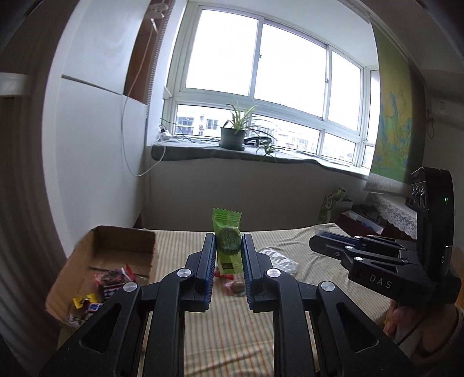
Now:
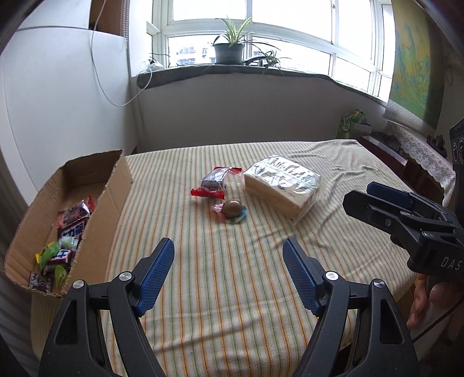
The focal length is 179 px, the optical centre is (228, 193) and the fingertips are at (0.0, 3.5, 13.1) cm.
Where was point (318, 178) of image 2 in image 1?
[297, 265]
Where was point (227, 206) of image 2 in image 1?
[235, 285]
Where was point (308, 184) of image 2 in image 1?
[290, 271]
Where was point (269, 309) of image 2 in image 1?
[264, 345]
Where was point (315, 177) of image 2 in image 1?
[295, 265]
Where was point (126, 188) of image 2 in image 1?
[156, 263]
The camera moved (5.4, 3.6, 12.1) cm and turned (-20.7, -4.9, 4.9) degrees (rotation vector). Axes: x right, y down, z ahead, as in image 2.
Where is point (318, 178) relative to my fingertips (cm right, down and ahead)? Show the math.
Same point in image 1: (297, 265)
Lens distortion: too large to triangulate
Depth ≈ 24.1 cm
Right of the camera ≈ 13.3 cm
Down from the camera ≈ -2.2 cm
From the fingertips = (right, down, depth) − fingertips = (13.3, -2.2, 24.1) − (0.0, 3.5, 13.1) = (13.3, -5.7, 11.0) cm
Between the fingers? no
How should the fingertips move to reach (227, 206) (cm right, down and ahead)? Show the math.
Same point in image 1: (235, 285)
Lens distortion: small
Corrected for the turn = (235, 285) rotated by (20.7, 4.9, -4.9) degrees = (254, 212)
Parallax in x = 254 − 227 = 27 px
Pixels from centre = 254 − 228 = 26 px
Depth = (focal length × move right − pixels from centre × move ahead) / parallax = (179 × 5.4 − 26 × 12.1) / 27 = (966.6 − 314.6) / 27 = 652 / 27 = 24.1 cm
Right of the camera = (x − centre x) × depth / focal length = (227 − 228) × 24.1 / 179 = -0.1 cm
Down from the camera = (y − centre y) × depth / focal length = (206 − 193) × 24.1 / 179 = 1.8 cm
From the fingertips = (right, down, depth) − fingertips = (-0.1, 1.8, 24.1) − (0.0, 3.5, 13.1) = (-0.1, -1.7, 11.0) cm
Between the fingers? no
